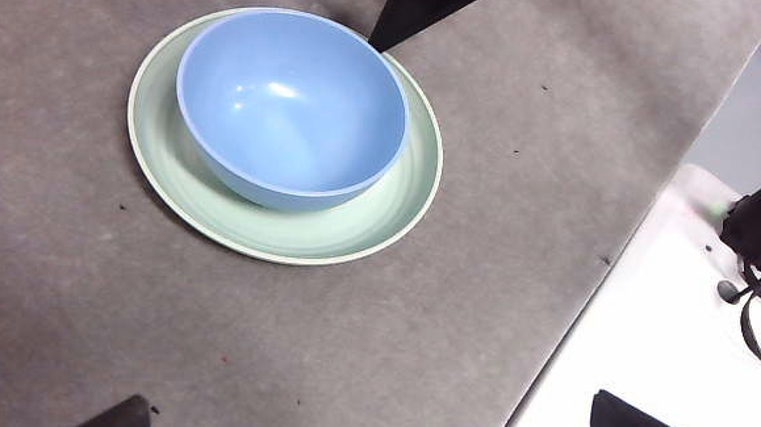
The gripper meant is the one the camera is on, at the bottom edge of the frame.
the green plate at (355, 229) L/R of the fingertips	left
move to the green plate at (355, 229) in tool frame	left: 0.012 m, down: 0.041 m, forward: 0.261 m
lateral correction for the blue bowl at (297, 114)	left
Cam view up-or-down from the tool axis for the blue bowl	up
